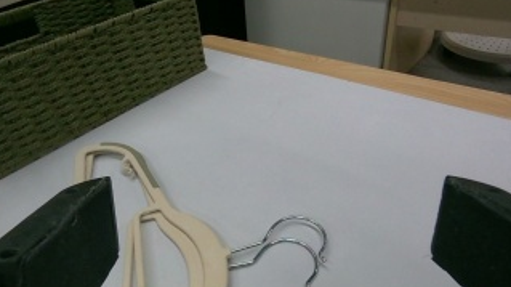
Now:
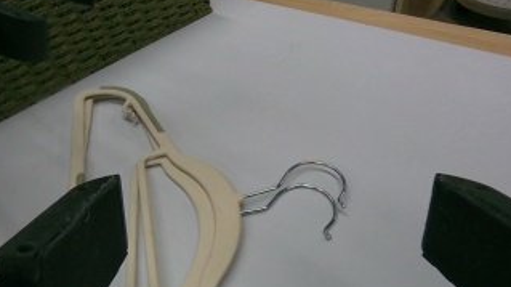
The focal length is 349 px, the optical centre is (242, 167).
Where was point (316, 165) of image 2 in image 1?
[299, 220]
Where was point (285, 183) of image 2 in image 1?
[271, 238]
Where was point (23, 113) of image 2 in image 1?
[28, 167]
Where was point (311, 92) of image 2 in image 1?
[297, 147]
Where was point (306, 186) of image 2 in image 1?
[290, 241]
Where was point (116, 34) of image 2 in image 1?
[117, 93]
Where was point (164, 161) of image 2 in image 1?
[158, 215]
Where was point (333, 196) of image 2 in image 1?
[315, 250]
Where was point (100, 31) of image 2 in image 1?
[102, 91]
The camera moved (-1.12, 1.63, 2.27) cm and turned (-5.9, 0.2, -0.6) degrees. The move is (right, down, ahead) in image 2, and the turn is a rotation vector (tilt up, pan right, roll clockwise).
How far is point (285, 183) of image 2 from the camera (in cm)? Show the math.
Same point in image 1: (271, 238)
Lens distortion: small
Without the rotation = (271, 238) rotated by (5.9, -0.2, 0.6) degrees = (269, 201)
Disparity in y = 201 - 183 = 18 px
Pixels from centre = 201 - 167 = 34 px
Depth = (focal length · move down - pixels from centre · move ahead) / disparity = (349 · 1.63 - 34 · 2.27) / 18 = (568.87 - 77.18) / 18 = 491.69 / 18 = 27.3 cm
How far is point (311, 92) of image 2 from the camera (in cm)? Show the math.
Same point in image 1: (297, 147)
Lens distortion: small
Without the rotation = (297, 147) rotated by (5.9, -0.2, 0.6) degrees = (297, 111)
Disparity in y = 111 - 92 = 19 px
Pixels from centre = 111 - 167 = -56 px
Depth = (focal length · move down - pixels from centre · move ahead) / disparity = (349 · 1.63 - (-56) · 2.27) / 19 = (568.87 - (-127.12)) / 19 = 695.99 / 19 = 36.6 cm
